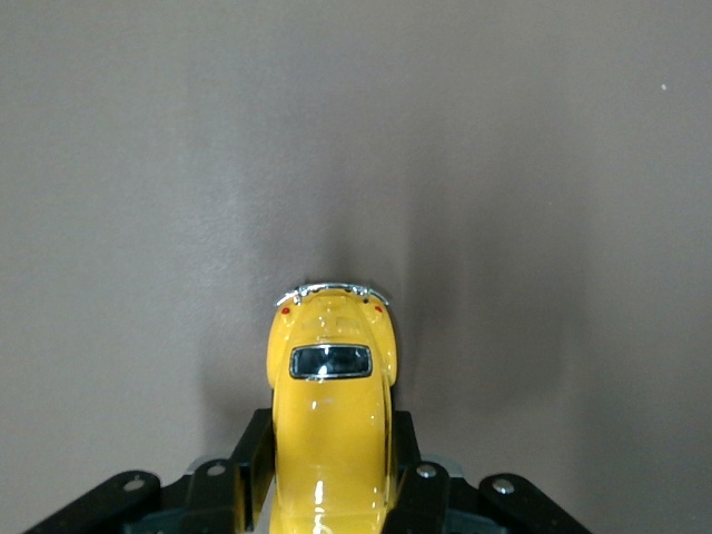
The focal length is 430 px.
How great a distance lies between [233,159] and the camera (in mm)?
166

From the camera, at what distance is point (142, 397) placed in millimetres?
169

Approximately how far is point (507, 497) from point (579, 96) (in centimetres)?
15.2

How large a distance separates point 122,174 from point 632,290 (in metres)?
0.21

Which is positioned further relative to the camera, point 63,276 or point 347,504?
point 63,276

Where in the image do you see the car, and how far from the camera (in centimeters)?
[332, 373], 13.3 centimeters

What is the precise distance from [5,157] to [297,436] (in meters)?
0.15

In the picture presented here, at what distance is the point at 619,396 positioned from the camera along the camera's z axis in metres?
0.18

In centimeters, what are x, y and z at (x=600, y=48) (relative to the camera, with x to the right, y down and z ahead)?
(9.7, -9.0, 17.2)

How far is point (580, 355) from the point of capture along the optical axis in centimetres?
17.7

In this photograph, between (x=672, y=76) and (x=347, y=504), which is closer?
(x=347, y=504)

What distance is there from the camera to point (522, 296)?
0.573 ft

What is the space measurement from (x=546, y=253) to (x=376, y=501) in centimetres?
11.4

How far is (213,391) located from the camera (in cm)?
17.0

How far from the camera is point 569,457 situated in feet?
0.59

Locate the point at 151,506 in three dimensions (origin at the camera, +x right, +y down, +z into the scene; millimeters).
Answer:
(-52, 59, 106)

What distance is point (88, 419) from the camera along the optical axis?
16.8 cm
